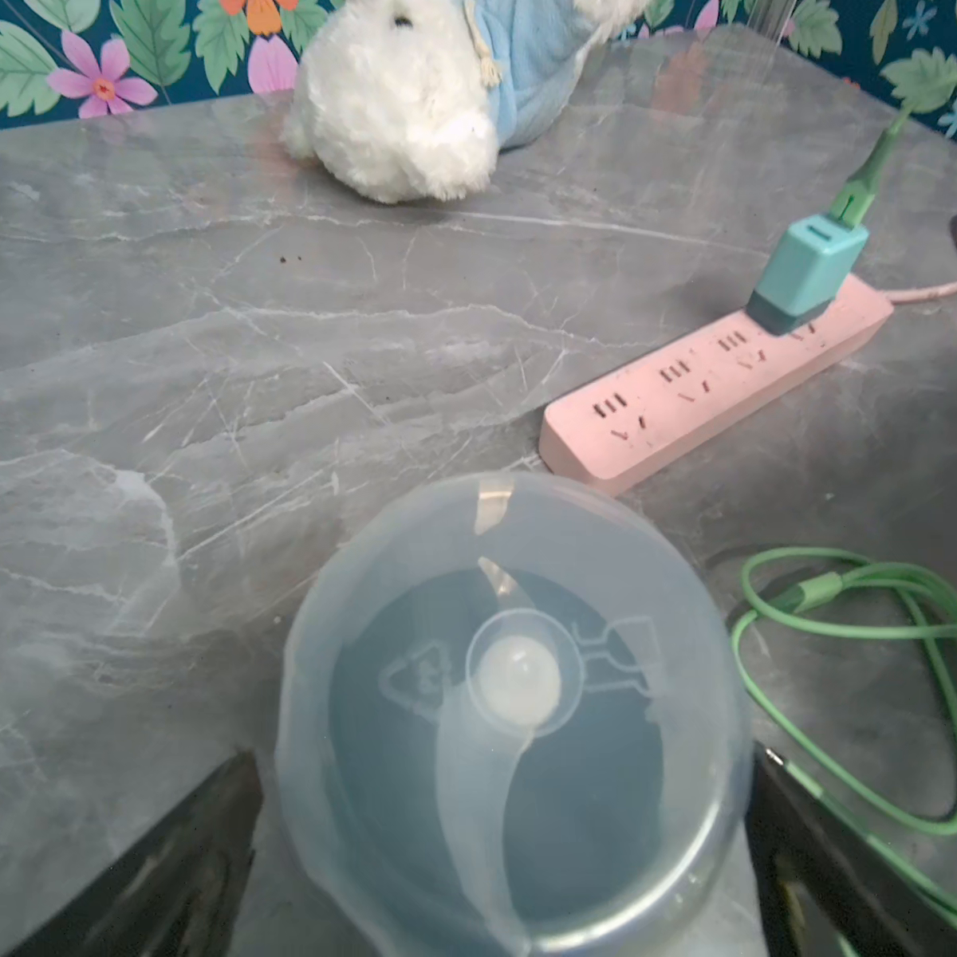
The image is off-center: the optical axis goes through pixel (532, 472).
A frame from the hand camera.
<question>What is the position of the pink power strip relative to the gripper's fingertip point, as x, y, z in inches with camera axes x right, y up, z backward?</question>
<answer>2.8, 3.3, -6.1</answer>
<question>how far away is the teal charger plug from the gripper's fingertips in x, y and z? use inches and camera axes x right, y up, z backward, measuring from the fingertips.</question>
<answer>5.7, 6.0, -6.1</answer>
